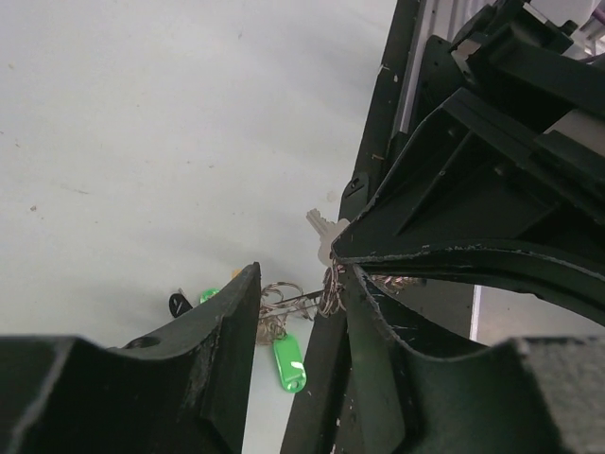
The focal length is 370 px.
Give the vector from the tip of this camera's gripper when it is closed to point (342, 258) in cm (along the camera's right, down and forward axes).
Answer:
(1.9, -0.5, 1.7)

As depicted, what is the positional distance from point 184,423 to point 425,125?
0.131 meters

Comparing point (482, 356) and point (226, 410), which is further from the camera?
point (226, 410)

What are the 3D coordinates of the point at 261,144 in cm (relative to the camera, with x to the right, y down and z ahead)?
(-4.4, -8.6, 37.0)

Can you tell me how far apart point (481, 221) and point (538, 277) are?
0.024m

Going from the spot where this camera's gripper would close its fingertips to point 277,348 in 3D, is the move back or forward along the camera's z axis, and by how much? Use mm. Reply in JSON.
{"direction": "forward", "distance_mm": 160}

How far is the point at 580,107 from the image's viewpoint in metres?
0.093

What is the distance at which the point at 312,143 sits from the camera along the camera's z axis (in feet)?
1.280

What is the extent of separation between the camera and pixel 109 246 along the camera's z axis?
0.979 feet

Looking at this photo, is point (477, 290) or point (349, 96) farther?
point (349, 96)

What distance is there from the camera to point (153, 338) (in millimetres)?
78

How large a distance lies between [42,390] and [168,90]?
373 millimetres

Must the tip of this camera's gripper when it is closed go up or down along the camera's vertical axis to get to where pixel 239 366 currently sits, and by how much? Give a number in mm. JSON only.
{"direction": "down", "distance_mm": 20}

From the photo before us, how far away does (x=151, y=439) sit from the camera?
0.054 m

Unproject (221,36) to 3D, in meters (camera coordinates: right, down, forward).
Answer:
(-0.090, -0.208, 0.395)

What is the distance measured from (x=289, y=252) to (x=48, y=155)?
220 mm

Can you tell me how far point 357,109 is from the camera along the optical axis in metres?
0.424

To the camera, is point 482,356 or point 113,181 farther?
point 113,181

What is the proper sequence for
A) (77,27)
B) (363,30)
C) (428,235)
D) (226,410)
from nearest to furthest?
(226,410)
(428,235)
(77,27)
(363,30)

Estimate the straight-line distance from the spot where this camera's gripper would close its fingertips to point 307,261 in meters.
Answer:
0.199

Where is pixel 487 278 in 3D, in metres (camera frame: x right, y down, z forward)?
(0.065, 0.017, 0.132)

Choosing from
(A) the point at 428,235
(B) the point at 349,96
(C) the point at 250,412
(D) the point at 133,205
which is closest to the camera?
(A) the point at 428,235

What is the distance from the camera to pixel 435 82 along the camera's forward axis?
0.439 m

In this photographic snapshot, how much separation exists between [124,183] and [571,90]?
317 mm

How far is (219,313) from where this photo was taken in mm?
95

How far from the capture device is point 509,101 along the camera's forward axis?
4.91 inches

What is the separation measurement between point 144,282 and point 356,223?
206 millimetres
